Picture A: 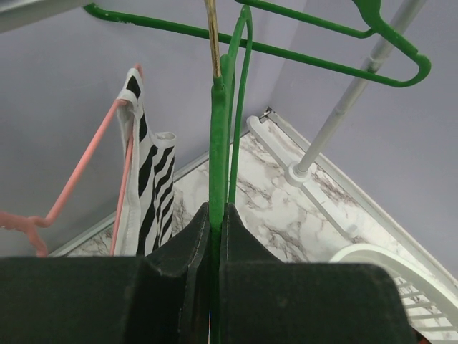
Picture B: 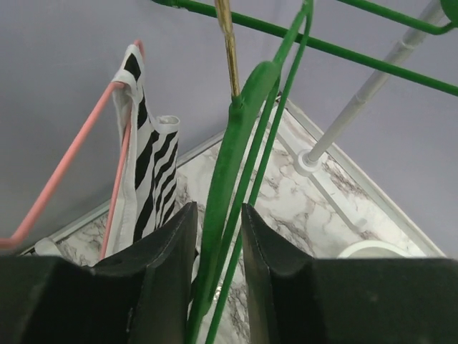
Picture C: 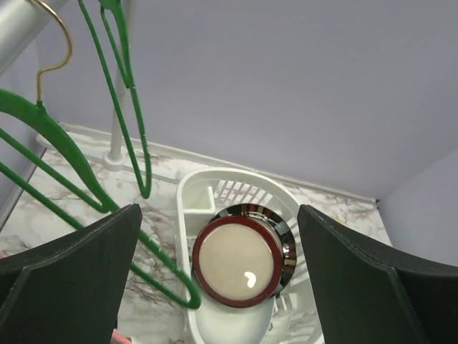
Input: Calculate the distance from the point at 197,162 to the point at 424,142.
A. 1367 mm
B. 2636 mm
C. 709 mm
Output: C. 709 mm
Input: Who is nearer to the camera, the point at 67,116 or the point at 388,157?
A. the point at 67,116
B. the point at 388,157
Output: A. the point at 67,116
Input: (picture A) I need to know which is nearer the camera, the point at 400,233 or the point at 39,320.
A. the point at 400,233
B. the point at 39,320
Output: B. the point at 39,320
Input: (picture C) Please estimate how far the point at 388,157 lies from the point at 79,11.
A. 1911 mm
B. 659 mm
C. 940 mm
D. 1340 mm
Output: C. 940 mm
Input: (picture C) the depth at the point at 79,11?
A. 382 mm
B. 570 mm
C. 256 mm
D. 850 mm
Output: B. 570 mm
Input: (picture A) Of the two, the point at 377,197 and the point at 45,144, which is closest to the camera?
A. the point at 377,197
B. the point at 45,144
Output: B. the point at 45,144
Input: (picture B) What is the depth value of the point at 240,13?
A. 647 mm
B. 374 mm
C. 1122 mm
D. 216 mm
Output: B. 374 mm
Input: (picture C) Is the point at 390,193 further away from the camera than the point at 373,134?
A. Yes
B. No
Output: A. Yes
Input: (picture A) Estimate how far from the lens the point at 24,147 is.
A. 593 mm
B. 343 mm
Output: B. 343 mm
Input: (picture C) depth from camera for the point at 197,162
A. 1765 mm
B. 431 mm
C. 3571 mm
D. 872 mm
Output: D. 872 mm
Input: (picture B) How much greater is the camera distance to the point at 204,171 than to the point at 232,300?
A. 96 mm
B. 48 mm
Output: A. 96 mm
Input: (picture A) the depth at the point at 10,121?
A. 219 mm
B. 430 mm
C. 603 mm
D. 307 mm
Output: D. 307 mm
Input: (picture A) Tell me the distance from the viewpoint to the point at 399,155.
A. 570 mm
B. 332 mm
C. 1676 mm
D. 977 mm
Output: A. 570 mm
